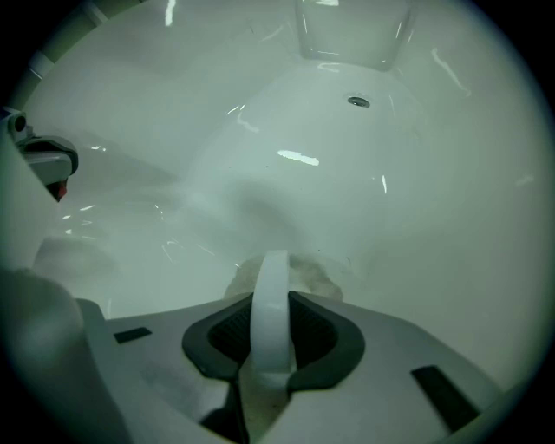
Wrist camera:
Pixel (304, 143) closer than pixel (176, 177)? (yes/no) -> Yes.
When you look at this picture and think about how far things are from the camera, which would you say is nearer, pixel (260, 251) or pixel (163, 219)? -> pixel (260, 251)
Taking depth into account, what's the distance between pixel (182, 270) and pixel (163, 219) (millimeters)? Digits only. -> 134
Pixel (186, 144) — depth (millimeters)? Digits only. -> 287
Checking: how far is pixel (259, 160) from my camera right now (millimeters)? Digits only. -> 253
please estimate depth for pixel (182, 270)
(Unit: millimeters) Digits only. -> 220
Between pixel (304, 143) and pixel (186, 144), how far is it (millimeters)? Digits only. -> 319
